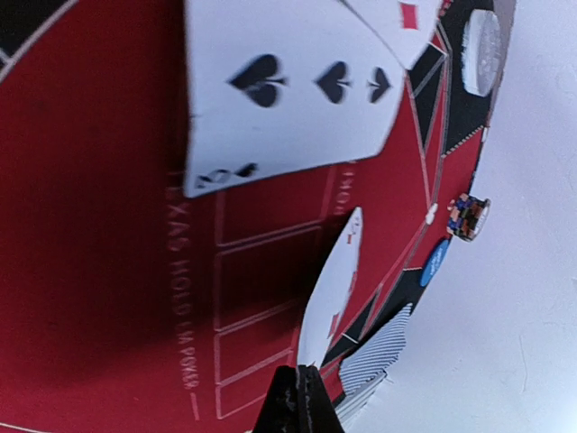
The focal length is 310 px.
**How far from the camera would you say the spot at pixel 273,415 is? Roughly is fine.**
63 mm.

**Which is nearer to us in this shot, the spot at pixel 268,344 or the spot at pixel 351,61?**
The spot at pixel 351,61.

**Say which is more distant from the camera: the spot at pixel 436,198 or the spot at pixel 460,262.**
The spot at pixel 460,262.

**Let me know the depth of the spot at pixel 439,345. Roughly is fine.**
335 mm.

